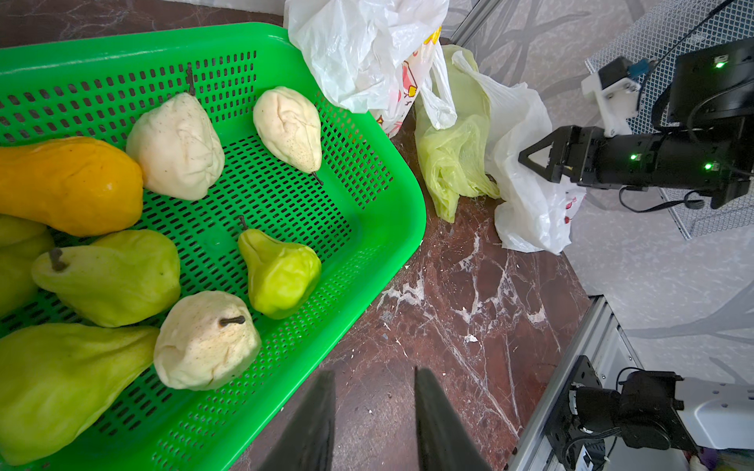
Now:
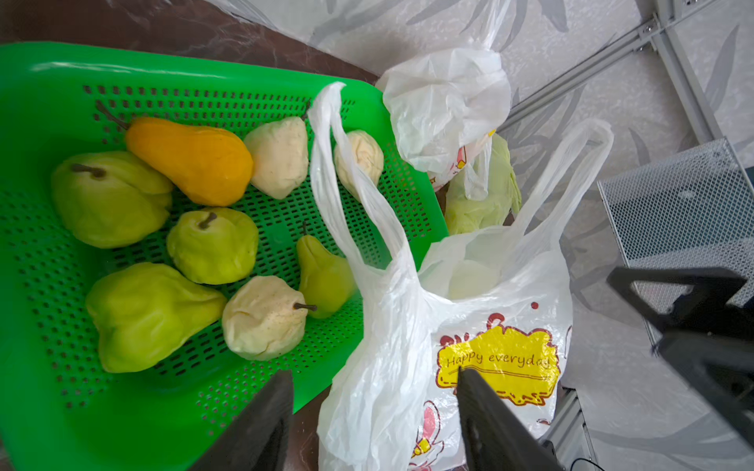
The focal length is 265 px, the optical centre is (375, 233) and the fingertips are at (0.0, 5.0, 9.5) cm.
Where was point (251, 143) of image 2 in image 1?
[132, 143]
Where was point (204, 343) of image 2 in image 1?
[155, 385]
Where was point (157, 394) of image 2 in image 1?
[111, 456]
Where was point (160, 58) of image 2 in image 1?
out of view
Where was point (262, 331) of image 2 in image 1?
[190, 363]
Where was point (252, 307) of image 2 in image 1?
[174, 338]
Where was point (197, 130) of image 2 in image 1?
[34, 148]
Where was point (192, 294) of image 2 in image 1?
[104, 343]
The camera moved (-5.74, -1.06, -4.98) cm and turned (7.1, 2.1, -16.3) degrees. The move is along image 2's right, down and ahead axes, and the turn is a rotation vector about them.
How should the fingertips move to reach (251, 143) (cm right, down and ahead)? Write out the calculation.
In image 1: (132, 143)
Lens distortion: small
Corrected for the turn = (132, 143) rotated by (-7.1, -2.1, 16.3) degrees = (157, 112)
Disparity in x = 157 - 251 = -94 px
Pixels from centre = 157 - 375 = -218 px
Depth = (focal length · move right - pixels from centre · move ahead) / disparity = (265 · (-5.74) - (-218) · (-4.98)) / (-94) = (-1521.1 - 1085.64) / (-94) = -2606.74 / (-94) = 27.7 cm
Right of the camera ≈ -13.1 cm
Down from the camera ≈ -8.9 cm
From the fingertips = (right, down, depth) - fingertips = (-13.1, -8.9, 27.7) - (0.0, 5.0, 9.5) = (-13.1, -13.9, 18.2) cm
Between the fingers? no
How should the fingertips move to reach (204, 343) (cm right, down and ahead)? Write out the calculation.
In image 1: (155, 385)
Lens distortion: small
Corrected for the turn = (155, 385) rotated by (-7.1, -2.1, 16.3) degrees = (79, 359)
Disparity in x = 79 - 204 = -125 px
Pixels from centre = 79 - 375 = -296 px
Depth = (focal length · move right - pixels from centre · move ahead) / disparity = (265 · (-5.74) - (-296) · (-4.98)) / (-125) = (-1521.1 - 1474.08) / (-125) = -2995.18 / (-125) = 24.0 cm
Right of the camera ≈ -15.5 cm
Down from the camera ≈ 9.3 cm
From the fingertips = (right, down, depth) - fingertips = (-15.5, 9.3, 24.0) - (0.0, 5.0, 9.5) = (-15.5, 4.3, 14.5) cm
Between the fingers? no
